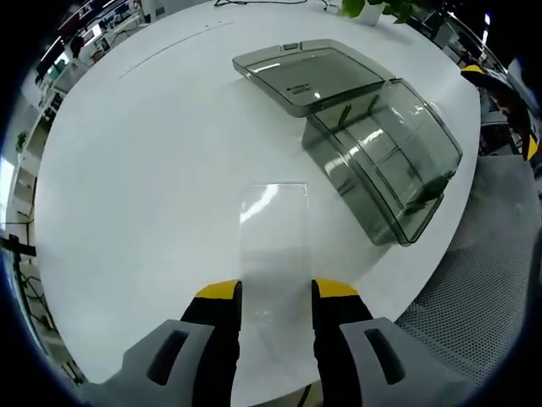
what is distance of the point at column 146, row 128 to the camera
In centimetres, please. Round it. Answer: 16cm
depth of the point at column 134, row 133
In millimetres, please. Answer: 156mm
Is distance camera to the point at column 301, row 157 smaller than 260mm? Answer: Yes
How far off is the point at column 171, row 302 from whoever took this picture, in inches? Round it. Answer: 5in
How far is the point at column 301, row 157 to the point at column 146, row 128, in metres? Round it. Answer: 0.18m
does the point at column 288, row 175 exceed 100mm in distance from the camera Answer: Yes
